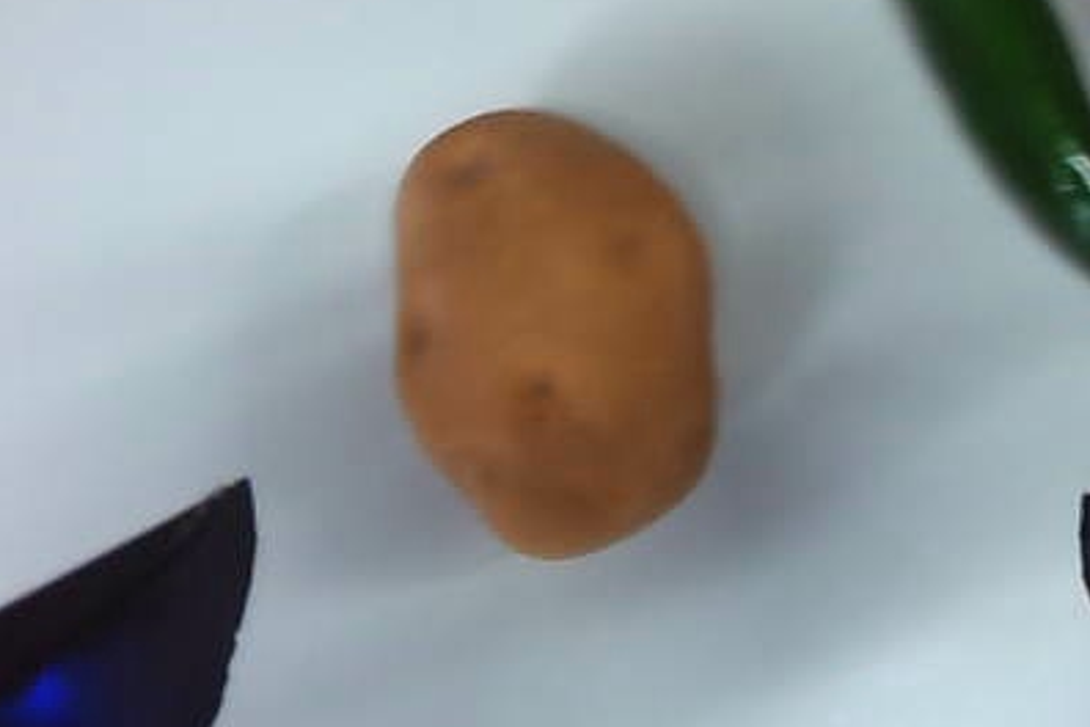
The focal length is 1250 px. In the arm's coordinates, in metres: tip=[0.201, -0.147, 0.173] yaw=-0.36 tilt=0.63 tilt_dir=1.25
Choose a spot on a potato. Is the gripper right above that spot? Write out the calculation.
Potato: pixel (554, 326)
Going straight down, the gripper lands at: (693, 568)
Error right in the image: about -0.023 m
Error up in the image: about 0.038 m
Image right, in the arm's axes = (cos(yaw), sin(yaw)) = (cos(-0.36), sin(-0.36)) = (0.936, -0.352)
Image up, in the arm's axes = (-sin(yaw), cos(yaw)) = (0.352, 0.936)
Move = error right * image right + error up * image up = -0.023 * (0.936, -0.352) + 0.038 * (0.352, 0.936) = (-0.008, 0.044) m
Target = tip + move = (0.201, -0.147) + (-0.008, 0.044) = (0.193, -0.103) m
Length of the move = sqrt((-0.008)^2 + 0.044^2) = 0.045 m
Lined up (within 0.02 m)? 0.045 >= 0.02, so no
